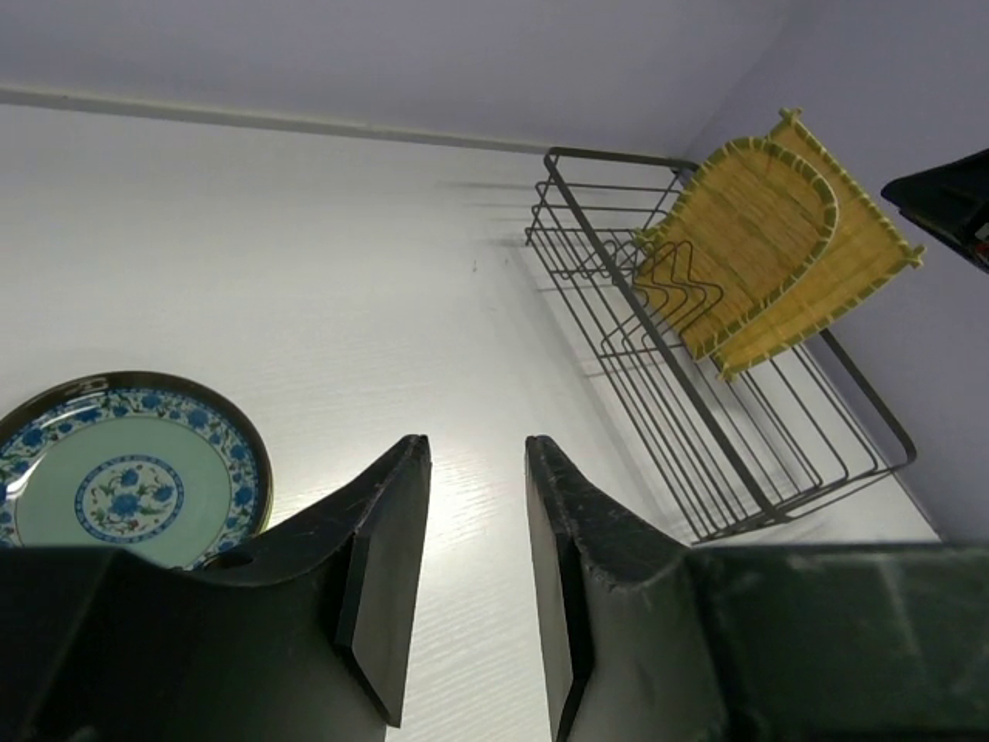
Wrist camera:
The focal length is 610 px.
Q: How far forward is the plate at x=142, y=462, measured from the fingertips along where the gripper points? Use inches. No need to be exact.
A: 4
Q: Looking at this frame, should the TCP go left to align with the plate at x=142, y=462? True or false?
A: True.
